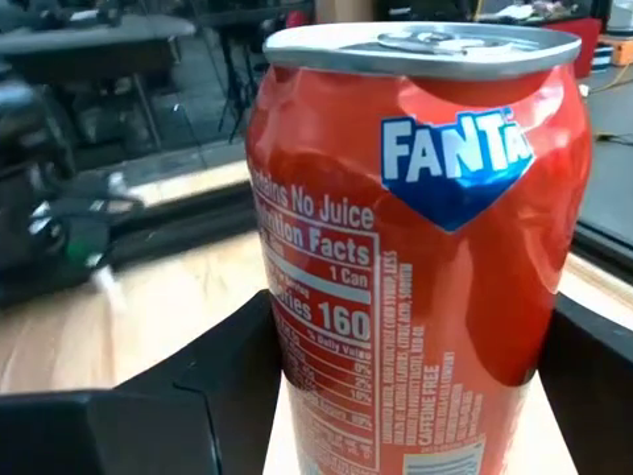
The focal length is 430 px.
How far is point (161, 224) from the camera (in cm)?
38.5
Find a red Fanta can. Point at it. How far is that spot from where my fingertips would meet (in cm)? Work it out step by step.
Where the fingertips would meet: at (420, 310), depth ≈ 10.9 cm
Red Fanta can: at (418, 132), depth ≈ 6.0 cm
Ahead = object depth - fingertip depth = 6.0 - 10.9 = -4.9 cm
Right of the fingertips ≈ -0.5 cm
Down from the fingertips ≈ -3.3 cm
Distance = sqrt(ahead^2 + right^2 + down^2) = sqrt((-4.9)^2 + (-0.5)^2 + (-3.3)^2) = 5.9 cm
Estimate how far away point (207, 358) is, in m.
0.070
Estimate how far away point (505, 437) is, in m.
0.096
